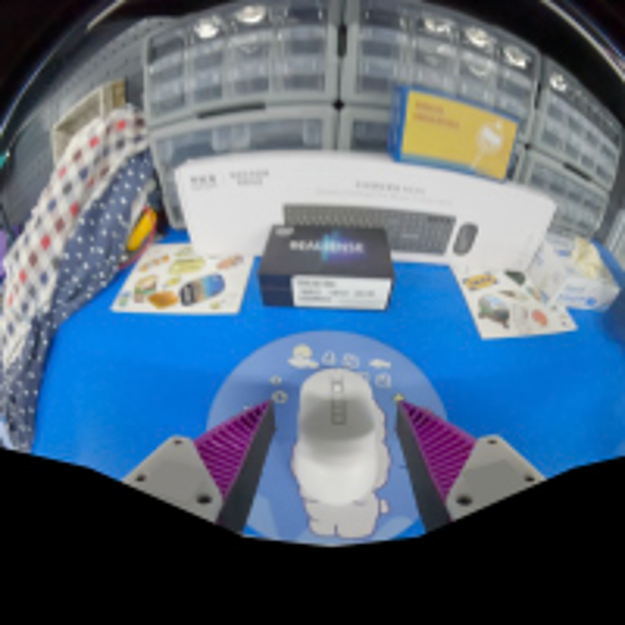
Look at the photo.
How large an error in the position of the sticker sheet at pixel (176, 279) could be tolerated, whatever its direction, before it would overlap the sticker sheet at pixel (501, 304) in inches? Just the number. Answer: 11.1
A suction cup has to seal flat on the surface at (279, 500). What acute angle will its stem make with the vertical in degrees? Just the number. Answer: 1
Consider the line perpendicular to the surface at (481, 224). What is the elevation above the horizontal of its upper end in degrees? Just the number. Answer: 0
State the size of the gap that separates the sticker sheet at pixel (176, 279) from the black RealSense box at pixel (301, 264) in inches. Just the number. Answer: 1.2
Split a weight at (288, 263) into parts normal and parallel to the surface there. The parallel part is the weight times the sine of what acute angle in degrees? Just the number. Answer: 2
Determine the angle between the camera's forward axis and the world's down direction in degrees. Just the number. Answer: 40
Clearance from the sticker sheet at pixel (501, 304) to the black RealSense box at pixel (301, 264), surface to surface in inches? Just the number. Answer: 4.4
